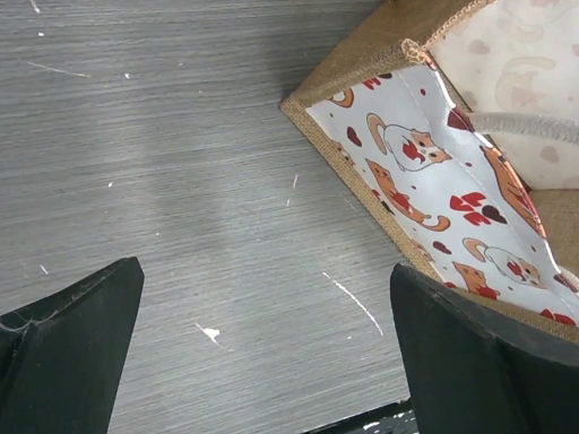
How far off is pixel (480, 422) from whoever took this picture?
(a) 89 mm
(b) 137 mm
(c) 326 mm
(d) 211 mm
(a)
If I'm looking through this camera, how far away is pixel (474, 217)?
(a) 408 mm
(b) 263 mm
(b)
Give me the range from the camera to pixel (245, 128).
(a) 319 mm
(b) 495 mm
(a)
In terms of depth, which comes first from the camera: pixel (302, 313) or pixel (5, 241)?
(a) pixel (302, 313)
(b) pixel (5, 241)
(b)
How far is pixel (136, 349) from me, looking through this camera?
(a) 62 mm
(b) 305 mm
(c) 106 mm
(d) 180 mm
(b)
